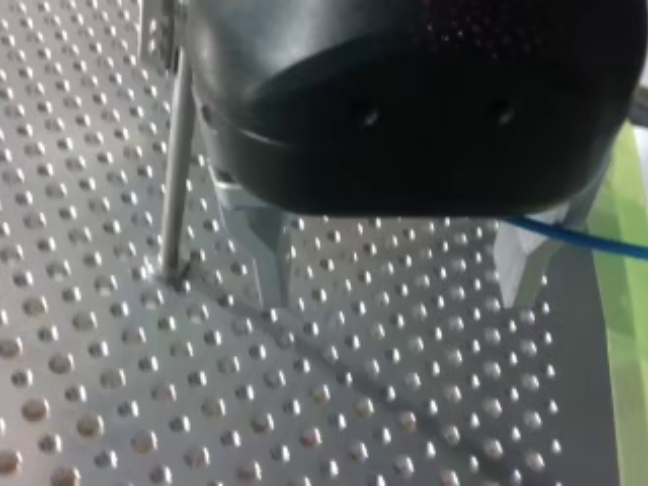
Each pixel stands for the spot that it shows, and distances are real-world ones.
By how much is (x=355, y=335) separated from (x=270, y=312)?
0.041 metres

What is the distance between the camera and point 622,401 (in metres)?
0.301

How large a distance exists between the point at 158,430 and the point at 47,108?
0.187 metres

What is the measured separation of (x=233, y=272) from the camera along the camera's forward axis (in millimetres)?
290

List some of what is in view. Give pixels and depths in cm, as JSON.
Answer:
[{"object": "upright post", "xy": [173, 173], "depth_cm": 23.8}, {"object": "green tape", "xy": [640, 304], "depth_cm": 34.9}]

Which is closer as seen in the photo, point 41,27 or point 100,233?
point 100,233

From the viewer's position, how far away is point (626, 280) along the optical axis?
0.360 metres

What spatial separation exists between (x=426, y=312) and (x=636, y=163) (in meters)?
0.239

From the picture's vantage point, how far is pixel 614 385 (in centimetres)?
30.6

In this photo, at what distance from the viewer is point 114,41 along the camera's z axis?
374 millimetres

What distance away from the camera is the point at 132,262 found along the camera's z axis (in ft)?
0.915

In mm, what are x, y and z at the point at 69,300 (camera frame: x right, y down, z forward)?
(-106, 24, 262)

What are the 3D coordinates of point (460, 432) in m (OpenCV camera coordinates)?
(0.060, 0.083, 0.267)

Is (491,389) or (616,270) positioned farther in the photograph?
(616,270)

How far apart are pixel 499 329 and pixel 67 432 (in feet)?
0.663

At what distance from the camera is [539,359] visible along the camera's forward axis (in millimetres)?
305

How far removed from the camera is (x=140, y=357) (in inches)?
9.88

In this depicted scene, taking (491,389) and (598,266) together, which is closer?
(491,389)
